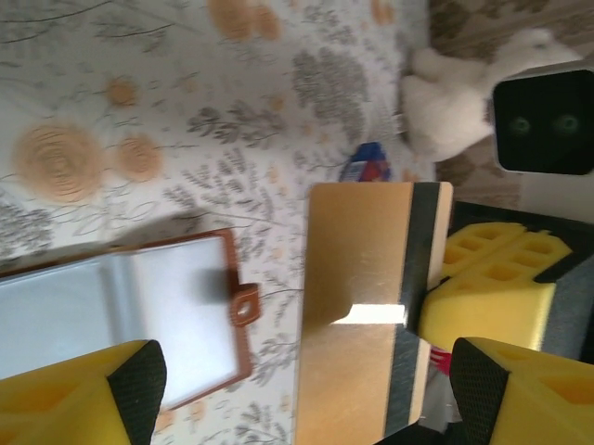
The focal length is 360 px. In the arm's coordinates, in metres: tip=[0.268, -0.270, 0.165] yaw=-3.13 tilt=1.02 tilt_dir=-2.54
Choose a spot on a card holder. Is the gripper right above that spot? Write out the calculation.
Card holder: at (177, 307)
Spot straight below the gripper: (304, 354)
Gap right in the image ≈ 0.051 m, after correcting for the viewing angle (in raw pixels, the point is left of the landing spot)
Gap up in the image ≈ -0.009 m, after correcting for the viewing angle (in raw pixels, the point is above the landing spot)
Image right, in the arm's axes = (cos(yaw), sin(yaw)) = (cos(-3.13), sin(-3.13)) = (-1.000, -0.012)
Image up, in the arm's axes = (-sin(yaw), cos(yaw)) = (0.012, -1.000)
Move = gap right × image right + gap up × image up = 0.051 × (-1.000, -0.012) + (-0.009) × (0.012, -1.000) = (-0.051, 0.008) m
Goal = tip + move = (0.268, -0.270) + (-0.051, 0.008) = (0.217, -0.262) m
Distance to move = √((-0.051)² + 0.008²) = 0.052 m
Lined up (within 0.02 m)? 0.052 ≥ 0.02, so no
